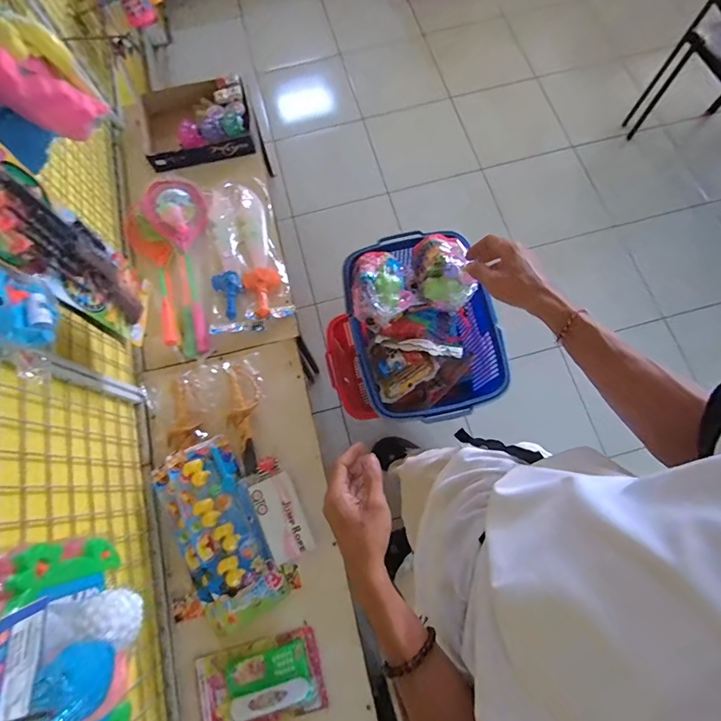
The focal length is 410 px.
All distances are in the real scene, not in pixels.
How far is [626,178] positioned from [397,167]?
89.2 cm

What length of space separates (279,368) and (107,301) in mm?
400

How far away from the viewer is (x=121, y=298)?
30.78 inches

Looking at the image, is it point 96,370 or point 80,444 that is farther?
point 96,370

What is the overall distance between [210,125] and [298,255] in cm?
54.9

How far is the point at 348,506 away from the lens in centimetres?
43.3

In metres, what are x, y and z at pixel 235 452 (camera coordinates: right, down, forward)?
(-0.290, 0.214, 0.941)

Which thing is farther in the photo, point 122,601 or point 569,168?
point 569,168

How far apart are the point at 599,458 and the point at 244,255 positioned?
3.169 ft

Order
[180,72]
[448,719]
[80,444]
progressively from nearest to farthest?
[448,719] < [80,444] < [180,72]

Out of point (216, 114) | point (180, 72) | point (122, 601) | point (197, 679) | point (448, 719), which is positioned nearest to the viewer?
point (448, 719)

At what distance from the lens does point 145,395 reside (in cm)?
98.9

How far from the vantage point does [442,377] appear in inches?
35.59

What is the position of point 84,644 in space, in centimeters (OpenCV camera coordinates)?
(-31.0, 31.9, 45.6)

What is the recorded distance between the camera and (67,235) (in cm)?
63.7

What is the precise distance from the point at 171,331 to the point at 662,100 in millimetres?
2117

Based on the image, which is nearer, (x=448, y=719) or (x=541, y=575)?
(x=541, y=575)

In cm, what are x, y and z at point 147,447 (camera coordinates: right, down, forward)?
(-50.9, 20.8, 97.1)

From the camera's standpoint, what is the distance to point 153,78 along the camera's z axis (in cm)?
192.5

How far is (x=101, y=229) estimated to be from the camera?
1031 mm

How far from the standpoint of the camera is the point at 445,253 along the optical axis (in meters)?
0.825

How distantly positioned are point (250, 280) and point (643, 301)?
1.367 metres

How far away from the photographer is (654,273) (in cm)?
145.2
